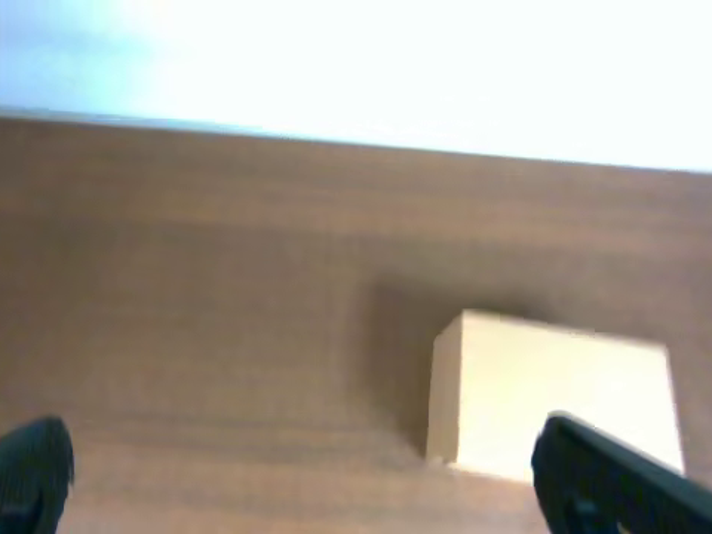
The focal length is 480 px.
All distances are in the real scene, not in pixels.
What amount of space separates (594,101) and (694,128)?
15.2 cm

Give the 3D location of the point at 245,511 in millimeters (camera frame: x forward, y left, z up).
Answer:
(464, 109, -241)

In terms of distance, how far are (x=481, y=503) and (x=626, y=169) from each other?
509 mm

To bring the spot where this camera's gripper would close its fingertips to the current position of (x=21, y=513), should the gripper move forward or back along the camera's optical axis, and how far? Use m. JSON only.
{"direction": "back", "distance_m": 0.019}

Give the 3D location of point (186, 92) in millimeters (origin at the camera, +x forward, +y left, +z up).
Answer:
(597, 217, 223)

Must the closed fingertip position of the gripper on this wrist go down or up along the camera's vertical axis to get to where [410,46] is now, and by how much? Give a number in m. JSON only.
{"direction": "up", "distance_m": 0.278}

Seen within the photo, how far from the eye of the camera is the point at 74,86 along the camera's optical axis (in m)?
0.58

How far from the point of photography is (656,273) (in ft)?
2.14

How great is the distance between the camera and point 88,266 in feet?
1.78

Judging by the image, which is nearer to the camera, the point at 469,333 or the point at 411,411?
the point at 469,333

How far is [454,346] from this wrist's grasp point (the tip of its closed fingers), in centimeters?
40.4

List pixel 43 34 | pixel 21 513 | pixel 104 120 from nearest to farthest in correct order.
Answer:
pixel 21 513 < pixel 43 34 < pixel 104 120

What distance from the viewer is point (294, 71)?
0.57 m

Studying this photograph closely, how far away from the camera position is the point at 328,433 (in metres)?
0.51

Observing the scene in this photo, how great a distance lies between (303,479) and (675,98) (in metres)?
0.62

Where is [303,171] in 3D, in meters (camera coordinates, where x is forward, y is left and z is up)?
(0.643, 0.072, 0.128)

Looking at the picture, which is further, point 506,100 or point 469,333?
point 506,100

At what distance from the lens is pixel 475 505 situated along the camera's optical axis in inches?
19.72

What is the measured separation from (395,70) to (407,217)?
0.18 meters

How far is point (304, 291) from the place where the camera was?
22.47 inches

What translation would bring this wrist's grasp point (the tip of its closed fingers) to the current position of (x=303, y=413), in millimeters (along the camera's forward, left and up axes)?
(417, 47, -122)

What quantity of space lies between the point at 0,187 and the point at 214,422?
1.337ft

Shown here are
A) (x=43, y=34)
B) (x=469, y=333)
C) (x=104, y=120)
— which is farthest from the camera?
(x=104, y=120)

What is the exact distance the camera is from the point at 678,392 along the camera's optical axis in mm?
588

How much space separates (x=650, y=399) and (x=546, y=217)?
0.28 m

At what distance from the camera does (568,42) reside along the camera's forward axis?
1.765 ft
